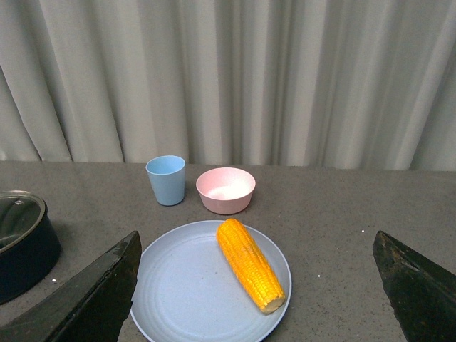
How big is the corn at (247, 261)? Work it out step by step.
True size ≈ 15.2 cm
Endpoints: (223, 223), (277, 308)
Size in pixels = √((277 − 223)² + (308 − 223)²) = 101 px
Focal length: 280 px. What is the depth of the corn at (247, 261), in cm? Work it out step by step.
Depth = focal length × true size ÷ size in pixels = 280 × 15.2 ÷ 101 = 42.1 cm
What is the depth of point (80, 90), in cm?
64.2
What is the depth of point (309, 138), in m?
0.696
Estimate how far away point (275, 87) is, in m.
0.660
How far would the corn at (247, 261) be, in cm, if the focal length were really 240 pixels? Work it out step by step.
Depth = focal length × true size ÷ size in pixels = 240 × 15.2 ÷ 101 = 36.1 cm
